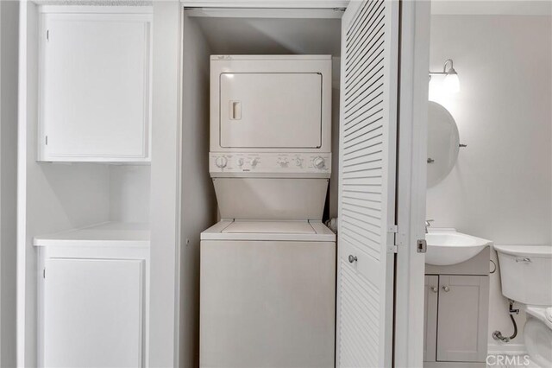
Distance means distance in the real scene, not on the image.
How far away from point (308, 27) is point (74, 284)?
6.79ft

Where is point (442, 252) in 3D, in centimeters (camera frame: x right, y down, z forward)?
(103, 42, 183)

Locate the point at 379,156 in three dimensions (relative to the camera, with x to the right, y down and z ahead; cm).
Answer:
(38, -10, 109)

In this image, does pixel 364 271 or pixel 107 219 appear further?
pixel 107 219

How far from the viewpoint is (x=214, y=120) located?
6.50ft

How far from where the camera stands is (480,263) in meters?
1.92

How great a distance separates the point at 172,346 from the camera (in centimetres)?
156

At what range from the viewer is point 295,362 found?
1.67 metres

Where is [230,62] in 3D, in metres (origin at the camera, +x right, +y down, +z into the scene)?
(-0.30, -0.80, 1.96)

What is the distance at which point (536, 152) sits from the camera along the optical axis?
2.35 metres

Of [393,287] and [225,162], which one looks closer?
[393,287]

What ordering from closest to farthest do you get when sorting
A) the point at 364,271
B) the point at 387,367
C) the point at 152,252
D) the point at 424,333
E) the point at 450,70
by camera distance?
the point at 387,367, the point at 364,271, the point at 152,252, the point at 424,333, the point at 450,70

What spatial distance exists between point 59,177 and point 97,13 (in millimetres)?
1000

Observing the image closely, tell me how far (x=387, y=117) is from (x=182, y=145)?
1.09 meters

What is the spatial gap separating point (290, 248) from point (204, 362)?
0.80 m

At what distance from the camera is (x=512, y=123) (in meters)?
2.35

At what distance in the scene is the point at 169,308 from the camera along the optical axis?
156 cm

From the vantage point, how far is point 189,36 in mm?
1741

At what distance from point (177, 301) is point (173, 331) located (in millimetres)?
151

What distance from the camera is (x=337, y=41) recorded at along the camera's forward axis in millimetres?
2113

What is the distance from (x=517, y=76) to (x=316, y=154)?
1800mm

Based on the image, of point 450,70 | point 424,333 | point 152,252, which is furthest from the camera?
point 450,70

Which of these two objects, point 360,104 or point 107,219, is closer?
point 360,104
